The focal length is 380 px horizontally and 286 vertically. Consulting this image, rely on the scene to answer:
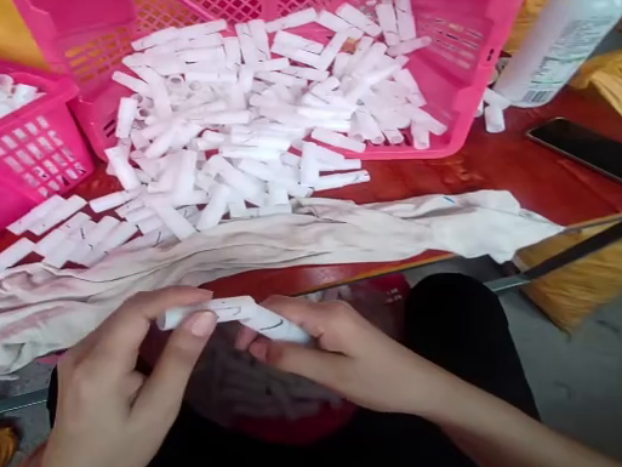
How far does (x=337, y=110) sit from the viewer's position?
480 mm

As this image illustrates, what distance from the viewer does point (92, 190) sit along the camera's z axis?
0.479 m

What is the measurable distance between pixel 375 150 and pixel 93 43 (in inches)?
15.81

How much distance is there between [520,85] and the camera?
21.28 inches

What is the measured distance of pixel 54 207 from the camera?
43.7 cm

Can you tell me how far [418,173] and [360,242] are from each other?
0.510 ft

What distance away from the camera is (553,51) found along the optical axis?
0.470 meters

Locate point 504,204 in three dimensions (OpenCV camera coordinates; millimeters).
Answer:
(213, -48, 458)

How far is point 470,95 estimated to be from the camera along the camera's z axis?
42.1cm

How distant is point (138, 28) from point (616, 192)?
679 millimetres

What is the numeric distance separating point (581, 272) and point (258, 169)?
2.966ft

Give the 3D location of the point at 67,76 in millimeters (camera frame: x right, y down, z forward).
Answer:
(-267, -223, 348)

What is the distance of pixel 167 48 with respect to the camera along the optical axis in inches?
17.84

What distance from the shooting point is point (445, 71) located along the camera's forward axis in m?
0.436

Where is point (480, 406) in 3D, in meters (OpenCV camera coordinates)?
(0.099, 0.133, 0.290)

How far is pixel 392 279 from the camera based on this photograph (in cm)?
73.8

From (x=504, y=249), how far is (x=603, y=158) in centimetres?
69.4
